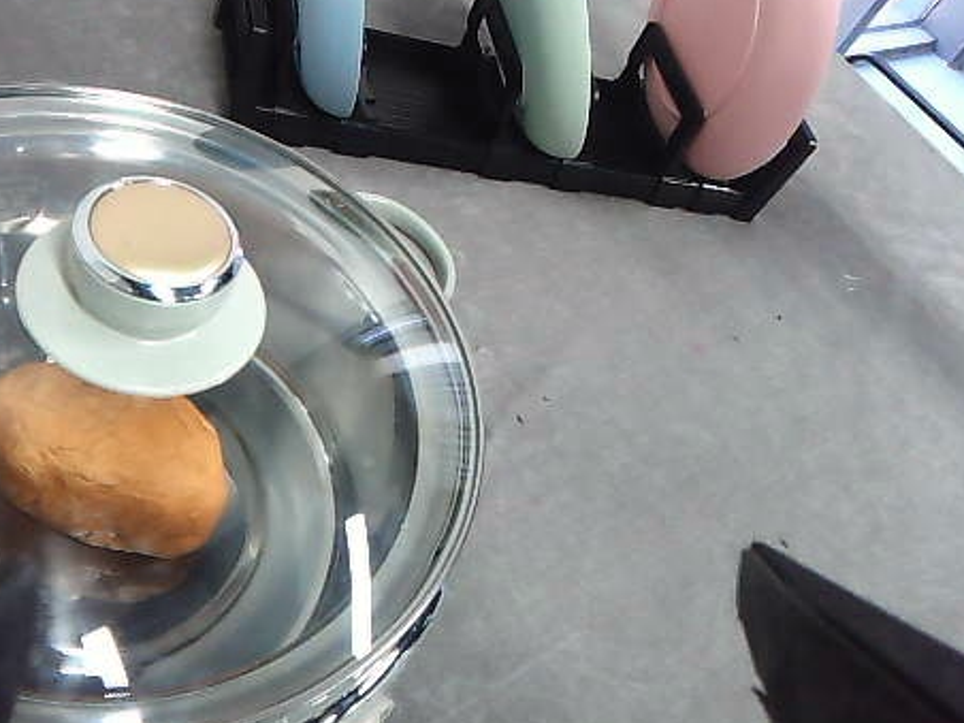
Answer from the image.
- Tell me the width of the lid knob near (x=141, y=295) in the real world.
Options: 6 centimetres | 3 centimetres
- 6 centimetres
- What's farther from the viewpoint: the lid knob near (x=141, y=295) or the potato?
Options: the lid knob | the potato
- the potato
